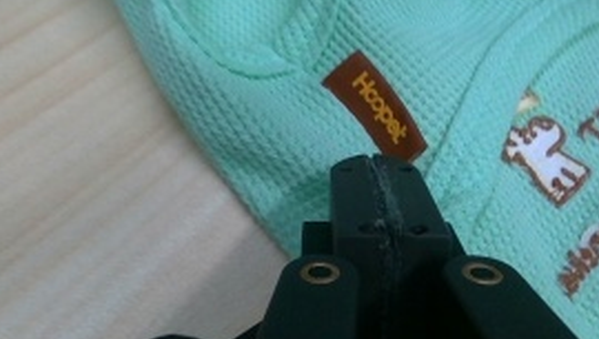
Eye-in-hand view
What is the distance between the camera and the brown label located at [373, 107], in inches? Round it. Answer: approximately 4 in
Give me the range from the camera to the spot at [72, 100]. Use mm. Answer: approximately 130 mm
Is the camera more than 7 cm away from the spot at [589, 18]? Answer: yes
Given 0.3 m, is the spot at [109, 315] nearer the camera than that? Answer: yes
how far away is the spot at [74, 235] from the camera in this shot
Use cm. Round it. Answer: approximately 11 cm
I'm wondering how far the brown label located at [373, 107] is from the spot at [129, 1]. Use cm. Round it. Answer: approximately 6 cm
